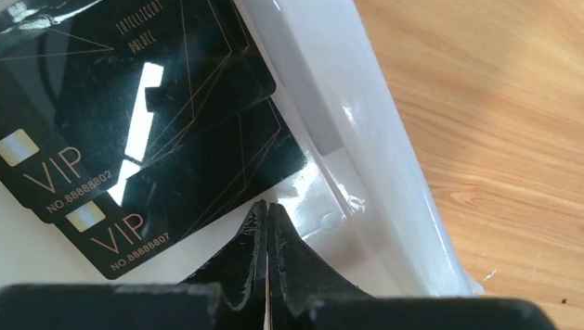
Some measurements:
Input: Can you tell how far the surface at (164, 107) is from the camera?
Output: 13.3 centimetres
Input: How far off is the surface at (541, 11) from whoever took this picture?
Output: 14.9 centimetres
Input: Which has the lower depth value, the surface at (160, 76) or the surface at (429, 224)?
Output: the surface at (160, 76)
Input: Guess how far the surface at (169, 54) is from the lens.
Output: 12.8 centimetres
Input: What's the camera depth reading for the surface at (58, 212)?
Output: 13.5 centimetres
